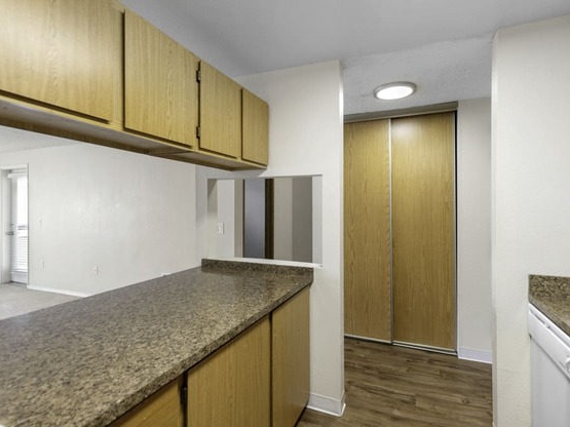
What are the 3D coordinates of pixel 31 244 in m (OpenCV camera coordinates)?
(-4.61, 0.57, 5.39)

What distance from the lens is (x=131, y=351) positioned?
0.92 metres

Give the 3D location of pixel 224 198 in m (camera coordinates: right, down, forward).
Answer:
(-0.68, -0.17, 3.32)

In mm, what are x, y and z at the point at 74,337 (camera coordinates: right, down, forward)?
(-742, 436, 1041)

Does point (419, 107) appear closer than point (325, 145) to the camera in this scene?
No

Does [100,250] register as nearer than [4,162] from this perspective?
Yes

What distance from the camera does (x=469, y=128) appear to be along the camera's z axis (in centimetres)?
268

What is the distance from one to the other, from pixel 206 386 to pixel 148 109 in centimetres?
110

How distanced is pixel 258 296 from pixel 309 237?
7.94 feet

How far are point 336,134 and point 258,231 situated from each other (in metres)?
2.04

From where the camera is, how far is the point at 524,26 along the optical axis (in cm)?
164

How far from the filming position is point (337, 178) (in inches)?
79.0

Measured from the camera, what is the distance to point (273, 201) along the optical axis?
3833mm

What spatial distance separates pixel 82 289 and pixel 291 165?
4665 millimetres

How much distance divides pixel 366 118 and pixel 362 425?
8.69 feet

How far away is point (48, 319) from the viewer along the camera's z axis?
1229 millimetres

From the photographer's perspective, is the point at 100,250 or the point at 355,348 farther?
the point at 100,250

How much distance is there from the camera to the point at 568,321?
1255mm

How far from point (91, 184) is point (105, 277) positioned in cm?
151

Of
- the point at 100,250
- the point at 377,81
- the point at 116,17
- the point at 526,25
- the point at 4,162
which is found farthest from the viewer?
the point at 4,162

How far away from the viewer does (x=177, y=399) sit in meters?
0.89

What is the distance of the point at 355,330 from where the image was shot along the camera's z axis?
3.12 meters

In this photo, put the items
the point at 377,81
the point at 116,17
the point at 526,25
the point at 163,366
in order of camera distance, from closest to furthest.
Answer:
1. the point at 163,366
2. the point at 116,17
3. the point at 526,25
4. the point at 377,81
